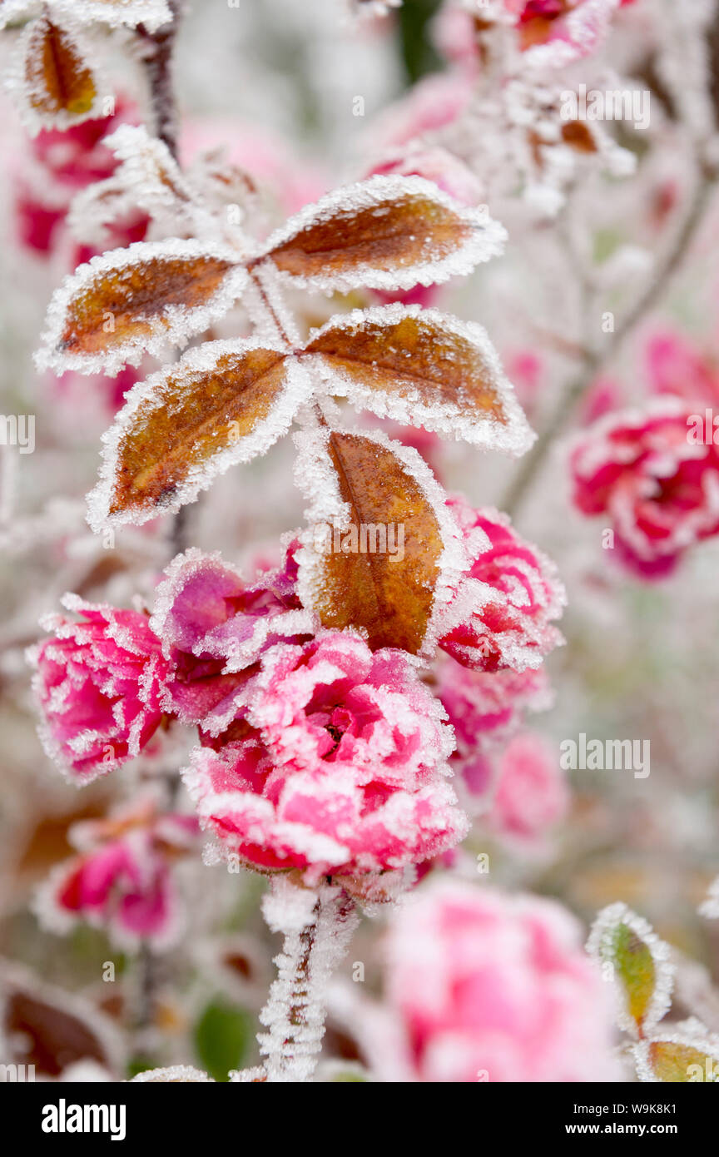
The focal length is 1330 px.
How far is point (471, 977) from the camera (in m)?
0.15
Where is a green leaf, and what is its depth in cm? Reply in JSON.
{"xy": [633, 965], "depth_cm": 20.3}
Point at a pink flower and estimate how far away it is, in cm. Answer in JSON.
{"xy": [330, 765], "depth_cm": 16.5}
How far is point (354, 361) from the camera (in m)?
0.19
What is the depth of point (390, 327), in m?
0.19
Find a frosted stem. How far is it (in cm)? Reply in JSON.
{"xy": [302, 973], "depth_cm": 17.7}
